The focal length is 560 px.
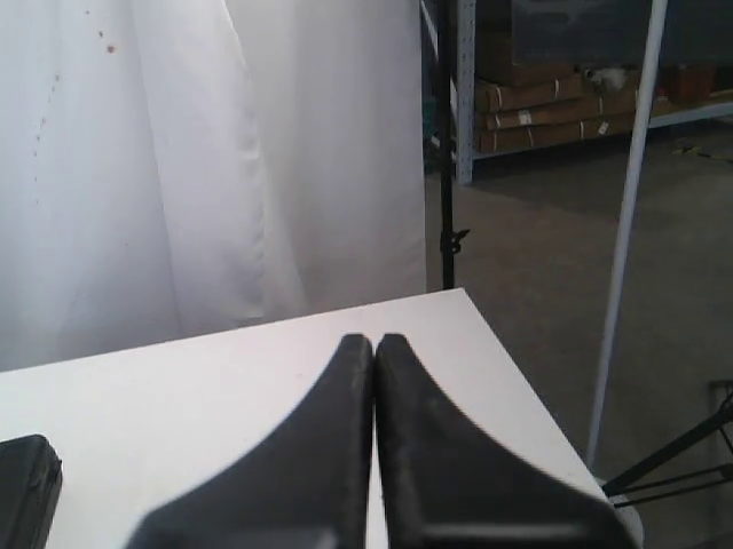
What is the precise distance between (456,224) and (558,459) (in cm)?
223.8

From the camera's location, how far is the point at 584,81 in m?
3.14

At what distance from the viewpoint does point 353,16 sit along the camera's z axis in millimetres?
842

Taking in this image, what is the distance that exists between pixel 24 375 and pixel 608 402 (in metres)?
1.46

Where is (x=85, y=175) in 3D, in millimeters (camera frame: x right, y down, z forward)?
(-387, -106, 788)

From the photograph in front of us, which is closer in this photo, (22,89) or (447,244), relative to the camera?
(22,89)

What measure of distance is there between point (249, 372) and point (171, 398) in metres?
0.09

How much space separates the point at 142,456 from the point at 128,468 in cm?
1.6

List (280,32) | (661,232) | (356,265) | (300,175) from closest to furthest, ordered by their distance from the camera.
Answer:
(280,32) < (300,175) < (356,265) < (661,232)

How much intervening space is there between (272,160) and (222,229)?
0.419 feet

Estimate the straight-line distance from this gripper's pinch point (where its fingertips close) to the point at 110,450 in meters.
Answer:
0.53

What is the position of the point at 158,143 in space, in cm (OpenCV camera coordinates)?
(-28.3, -14.9, 77.7)

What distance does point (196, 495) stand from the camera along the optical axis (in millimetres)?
61

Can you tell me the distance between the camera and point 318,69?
846 mm

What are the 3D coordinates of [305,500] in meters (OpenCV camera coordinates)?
(-0.006, 0.026, 0.058)

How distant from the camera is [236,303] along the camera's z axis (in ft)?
2.88

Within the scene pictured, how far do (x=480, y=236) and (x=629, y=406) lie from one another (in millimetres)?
1138

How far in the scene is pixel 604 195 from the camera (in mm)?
2881

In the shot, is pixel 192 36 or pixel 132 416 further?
pixel 192 36

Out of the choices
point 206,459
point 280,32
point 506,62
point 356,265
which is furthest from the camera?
point 506,62

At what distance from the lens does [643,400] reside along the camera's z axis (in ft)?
5.26

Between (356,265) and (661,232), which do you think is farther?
(661,232)

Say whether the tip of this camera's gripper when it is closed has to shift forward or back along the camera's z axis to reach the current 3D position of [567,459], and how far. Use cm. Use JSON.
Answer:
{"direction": "forward", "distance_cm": 39.0}

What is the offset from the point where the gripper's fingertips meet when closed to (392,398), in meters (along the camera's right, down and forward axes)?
(0.003, -0.011, -0.031)

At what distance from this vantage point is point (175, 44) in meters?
0.71

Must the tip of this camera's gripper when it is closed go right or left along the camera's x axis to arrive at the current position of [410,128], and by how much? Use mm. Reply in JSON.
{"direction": "right", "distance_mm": 74}

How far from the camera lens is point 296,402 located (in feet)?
1.97
